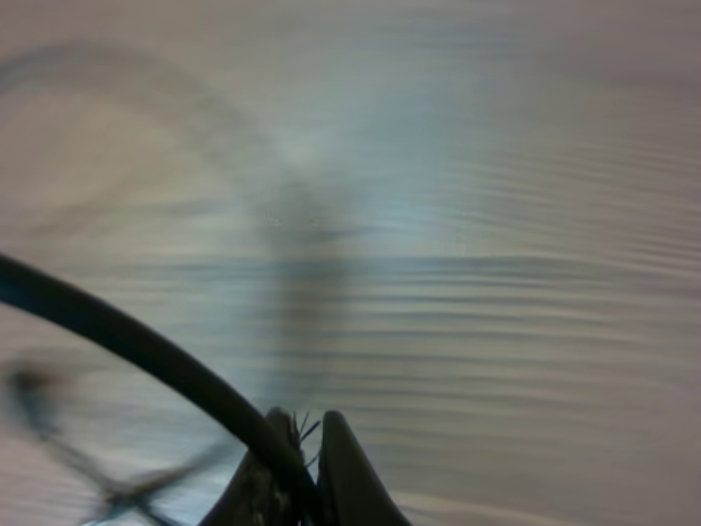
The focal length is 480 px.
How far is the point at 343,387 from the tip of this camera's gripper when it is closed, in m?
0.13

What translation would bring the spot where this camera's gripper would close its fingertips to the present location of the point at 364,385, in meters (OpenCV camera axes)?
(0.013, 0.022, 0.125)

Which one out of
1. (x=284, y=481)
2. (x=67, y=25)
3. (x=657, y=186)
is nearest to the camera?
(x=284, y=481)

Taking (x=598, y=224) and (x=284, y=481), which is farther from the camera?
(x=598, y=224)

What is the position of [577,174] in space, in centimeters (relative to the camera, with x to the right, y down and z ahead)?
(10.2, -4.0, 22.0)

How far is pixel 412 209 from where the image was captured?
0.710 feet

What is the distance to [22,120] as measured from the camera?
20.3cm

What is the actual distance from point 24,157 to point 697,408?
331mm

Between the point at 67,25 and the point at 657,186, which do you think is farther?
the point at 657,186

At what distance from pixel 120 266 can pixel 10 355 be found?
6.7cm

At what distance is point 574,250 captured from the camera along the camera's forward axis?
0.22 metres

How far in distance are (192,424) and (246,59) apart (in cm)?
16.9

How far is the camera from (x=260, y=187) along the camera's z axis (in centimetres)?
21.2

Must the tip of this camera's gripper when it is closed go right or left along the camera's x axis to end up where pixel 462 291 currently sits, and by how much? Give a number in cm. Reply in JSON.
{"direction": "right", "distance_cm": 5.7}

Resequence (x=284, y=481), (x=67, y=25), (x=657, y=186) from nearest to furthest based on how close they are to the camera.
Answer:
(x=284, y=481) < (x=67, y=25) < (x=657, y=186)

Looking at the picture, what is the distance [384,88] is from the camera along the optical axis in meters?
0.21

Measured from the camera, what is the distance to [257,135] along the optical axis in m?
0.21

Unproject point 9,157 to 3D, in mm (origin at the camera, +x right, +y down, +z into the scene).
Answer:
(-156, -48, 204)

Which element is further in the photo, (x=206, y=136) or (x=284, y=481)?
(x=206, y=136)

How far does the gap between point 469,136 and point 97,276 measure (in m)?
0.18

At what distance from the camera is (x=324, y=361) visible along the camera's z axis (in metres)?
0.22

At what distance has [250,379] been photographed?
0.22 meters

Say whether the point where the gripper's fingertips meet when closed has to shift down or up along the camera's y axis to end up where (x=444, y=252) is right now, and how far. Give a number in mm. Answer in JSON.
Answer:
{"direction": "up", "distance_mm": 39}

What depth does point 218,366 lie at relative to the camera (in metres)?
0.21

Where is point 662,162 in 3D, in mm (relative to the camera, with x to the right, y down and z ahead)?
(140, -45, 222)

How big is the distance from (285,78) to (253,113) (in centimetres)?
2.1

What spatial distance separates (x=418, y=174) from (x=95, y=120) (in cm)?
14.8
